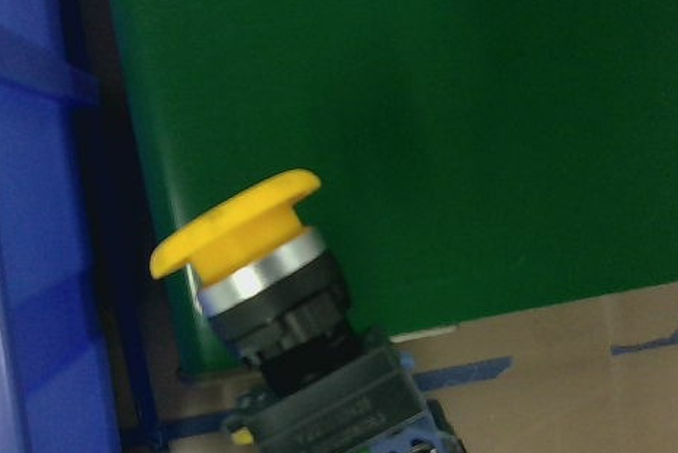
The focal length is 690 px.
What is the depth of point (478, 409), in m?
0.356
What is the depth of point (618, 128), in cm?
26.8
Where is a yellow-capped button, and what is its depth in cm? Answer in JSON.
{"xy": [256, 222], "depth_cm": 13.9}
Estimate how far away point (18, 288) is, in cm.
21.6
